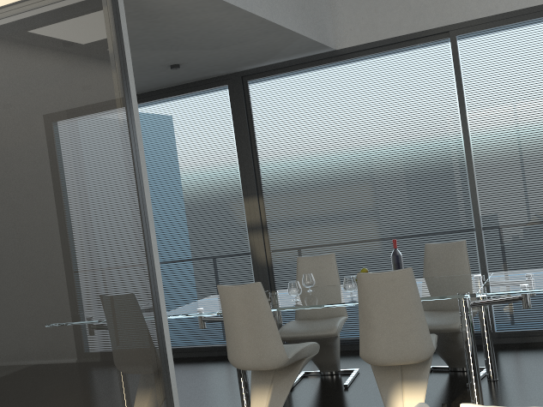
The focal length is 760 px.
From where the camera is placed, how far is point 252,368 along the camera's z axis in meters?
4.78

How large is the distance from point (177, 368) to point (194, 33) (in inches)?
128

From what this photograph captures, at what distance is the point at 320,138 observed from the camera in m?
6.98

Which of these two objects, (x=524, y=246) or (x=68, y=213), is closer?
(x=68, y=213)

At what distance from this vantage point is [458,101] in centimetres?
649

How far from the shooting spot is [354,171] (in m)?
6.88

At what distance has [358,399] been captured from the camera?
5.27m

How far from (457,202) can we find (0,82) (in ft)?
14.8

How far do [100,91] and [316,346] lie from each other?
2.37 m

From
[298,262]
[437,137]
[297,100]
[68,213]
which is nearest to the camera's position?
[68,213]

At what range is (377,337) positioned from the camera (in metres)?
4.45

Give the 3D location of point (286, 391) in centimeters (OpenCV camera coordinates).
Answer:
(9, 120, 485)

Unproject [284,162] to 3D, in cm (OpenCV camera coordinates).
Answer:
(12, -38, 712)

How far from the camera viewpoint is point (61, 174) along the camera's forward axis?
3226 millimetres

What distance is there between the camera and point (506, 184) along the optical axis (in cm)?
638

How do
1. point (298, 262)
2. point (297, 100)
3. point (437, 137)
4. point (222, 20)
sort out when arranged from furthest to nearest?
point (297, 100), point (437, 137), point (298, 262), point (222, 20)

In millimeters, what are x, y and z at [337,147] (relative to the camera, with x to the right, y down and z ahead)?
(592, -502, 6922)

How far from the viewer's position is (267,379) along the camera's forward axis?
497 centimetres

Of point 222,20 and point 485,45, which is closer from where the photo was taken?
point 222,20

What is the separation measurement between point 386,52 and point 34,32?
13.5ft

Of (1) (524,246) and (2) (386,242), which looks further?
(2) (386,242)

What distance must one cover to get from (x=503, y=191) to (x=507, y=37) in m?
1.25

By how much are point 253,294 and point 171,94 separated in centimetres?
338
